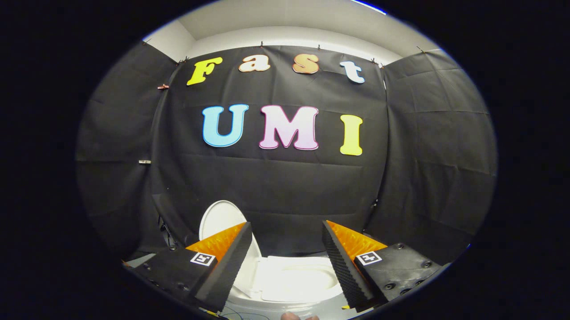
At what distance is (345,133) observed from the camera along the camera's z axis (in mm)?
877

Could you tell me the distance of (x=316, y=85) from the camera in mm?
853

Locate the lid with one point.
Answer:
(221, 220)

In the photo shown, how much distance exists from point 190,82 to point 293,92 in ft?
3.026

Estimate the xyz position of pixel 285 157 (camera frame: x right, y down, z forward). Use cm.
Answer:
(-2.1, -3.6, 89.7)

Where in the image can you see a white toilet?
[285,299]

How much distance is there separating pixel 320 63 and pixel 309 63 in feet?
0.289

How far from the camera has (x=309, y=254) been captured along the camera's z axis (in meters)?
0.985

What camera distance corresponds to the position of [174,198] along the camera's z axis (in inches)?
34.83

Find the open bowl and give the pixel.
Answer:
(296, 280)

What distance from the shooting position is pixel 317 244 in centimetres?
96.7

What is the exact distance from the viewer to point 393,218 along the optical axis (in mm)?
731

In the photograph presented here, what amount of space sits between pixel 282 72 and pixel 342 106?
0.519m

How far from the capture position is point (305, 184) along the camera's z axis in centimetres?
91.2

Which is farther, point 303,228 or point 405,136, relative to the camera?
point 303,228

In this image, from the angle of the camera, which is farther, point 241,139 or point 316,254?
point 316,254

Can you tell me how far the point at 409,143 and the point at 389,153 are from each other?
0.650ft

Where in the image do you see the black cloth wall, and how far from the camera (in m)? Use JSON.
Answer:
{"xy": [285, 186], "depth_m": 0.914}

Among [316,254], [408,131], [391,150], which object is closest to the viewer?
[408,131]

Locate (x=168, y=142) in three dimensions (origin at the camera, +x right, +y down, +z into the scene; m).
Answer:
(-0.979, -0.180, 0.845)

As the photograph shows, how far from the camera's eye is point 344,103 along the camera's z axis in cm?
86.0
